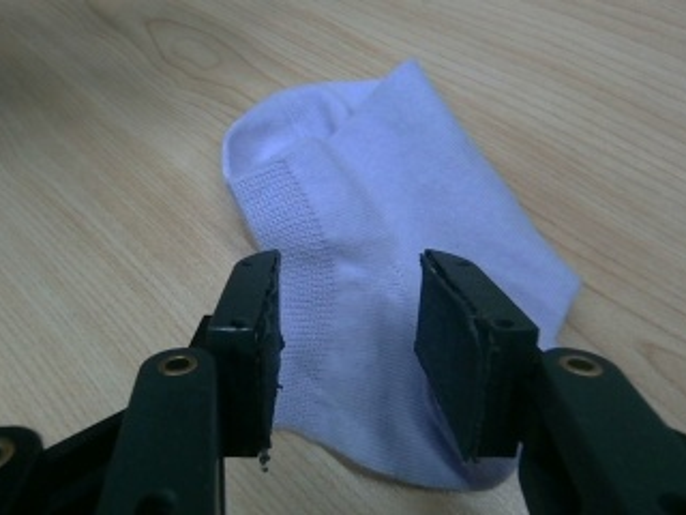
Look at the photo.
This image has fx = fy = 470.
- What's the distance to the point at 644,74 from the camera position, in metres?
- 0.172 metres.
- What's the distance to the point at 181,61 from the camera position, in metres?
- 0.181 metres.
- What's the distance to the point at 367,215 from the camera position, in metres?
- 0.129 metres.
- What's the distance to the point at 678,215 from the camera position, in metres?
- 0.145 metres.
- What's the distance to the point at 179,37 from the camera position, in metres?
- 0.187 metres.
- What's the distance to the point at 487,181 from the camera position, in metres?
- 0.135 metres.
